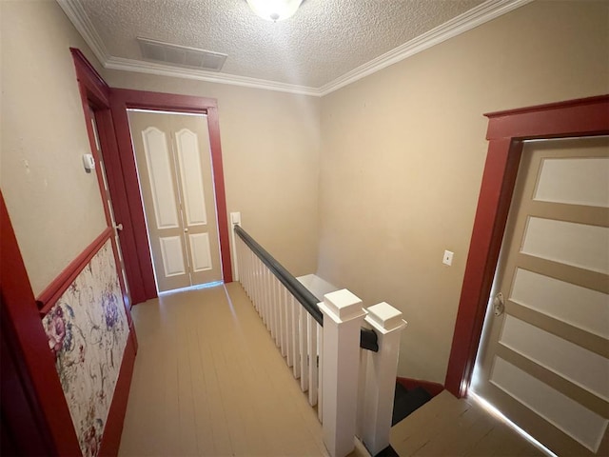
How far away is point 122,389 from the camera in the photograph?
4.42 ft

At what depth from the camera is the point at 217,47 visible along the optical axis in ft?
5.91

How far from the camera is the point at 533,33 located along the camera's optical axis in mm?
1210

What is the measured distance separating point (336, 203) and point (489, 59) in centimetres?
182

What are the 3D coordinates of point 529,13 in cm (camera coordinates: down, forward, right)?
(-113, 121, 119)

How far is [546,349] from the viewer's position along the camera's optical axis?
1.44 m

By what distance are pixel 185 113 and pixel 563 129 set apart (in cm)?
290

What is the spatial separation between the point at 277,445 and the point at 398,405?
1.35 meters

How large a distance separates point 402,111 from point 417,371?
2366 millimetres

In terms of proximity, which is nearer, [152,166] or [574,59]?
[574,59]

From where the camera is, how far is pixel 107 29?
1542mm

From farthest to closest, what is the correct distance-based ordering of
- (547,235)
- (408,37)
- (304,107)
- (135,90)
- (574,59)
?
(304,107), (135,90), (408,37), (547,235), (574,59)

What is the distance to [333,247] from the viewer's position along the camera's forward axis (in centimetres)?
310

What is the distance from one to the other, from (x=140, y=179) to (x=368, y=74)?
2492 mm

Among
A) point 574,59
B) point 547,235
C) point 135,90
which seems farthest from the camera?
point 135,90

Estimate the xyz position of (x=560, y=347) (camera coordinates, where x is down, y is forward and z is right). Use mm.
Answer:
(710, 1377, 1537)

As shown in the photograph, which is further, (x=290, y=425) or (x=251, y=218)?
(x=251, y=218)

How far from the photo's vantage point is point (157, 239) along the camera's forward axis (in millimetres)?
2557

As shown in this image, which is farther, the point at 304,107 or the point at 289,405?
the point at 304,107

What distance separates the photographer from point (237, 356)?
68.4 inches

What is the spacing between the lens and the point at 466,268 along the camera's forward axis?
1622 mm

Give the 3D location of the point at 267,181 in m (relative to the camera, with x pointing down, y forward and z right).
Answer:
(-0.58, 2.82, -0.45)

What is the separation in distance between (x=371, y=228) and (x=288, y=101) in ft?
5.82
